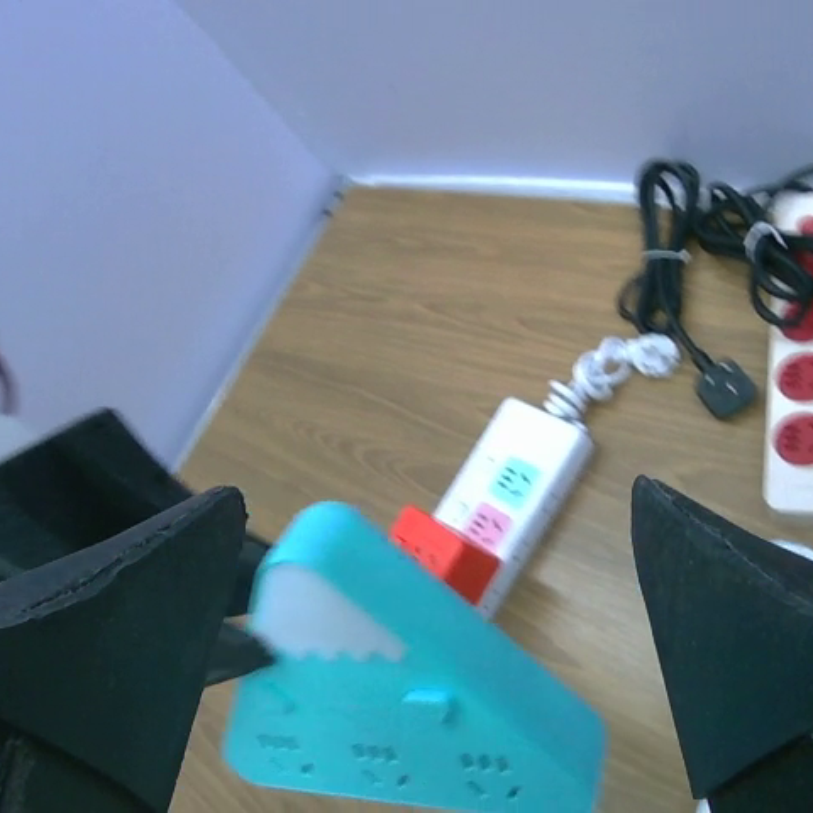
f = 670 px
Operator: To focus on the loose black plug instead of the teal strip, should a photographer set the lens nearer or farther?
Robot: farther
Operator: If the loose black plug and the teal strip swapped places, which way would the loose black plug have to move across the image, right or left?
Robot: left
Operator: Suppose a coordinate system puts the loose black plug at a higher x than the teal strip. Toward which image side, left or right, does x increase?
Robot: right
Operator: If the loose black plug were moved to exactly where the teal strip is, would it look smaller in the photo?
Robot: no
